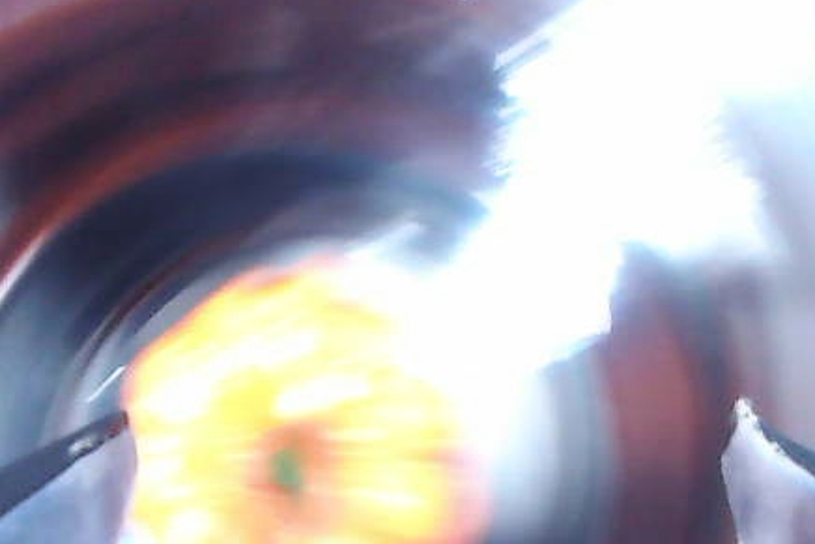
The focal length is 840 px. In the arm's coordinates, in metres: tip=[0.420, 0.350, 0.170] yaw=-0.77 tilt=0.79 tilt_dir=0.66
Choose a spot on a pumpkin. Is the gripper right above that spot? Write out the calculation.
Pumpkin: at (298, 451)
Going straight down, the gripper lands at: (400, 480)
Error right in the picture ≈ -0.021 m
Error up in the picture ≈ 0.005 m
Picture right, in the arm's axes = (cos(yaw), sin(yaw)) = (cos(-0.77), sin(-0.77)) = (0.718, -0.696)
Picture up, in the arm's axes = (-sin(yaw), cos(yaw)) = (0.696, 0.718)
Move = error right * picture right + error up * picture up = -0.021 * (0.718, -0.696) + 0.005 * (0.696, 0.718) = (-0.012, 0.018) m
Target = tip + move = (0.420, 0.350) + (-0.012, 0.018) = (0.408, 0.368) m
Distance to move = sqrt((-0.012)^2 + 0.018^2) = 0.022 m
Lined up (within 0.02 m)? 0.022 >= 0.02, so no
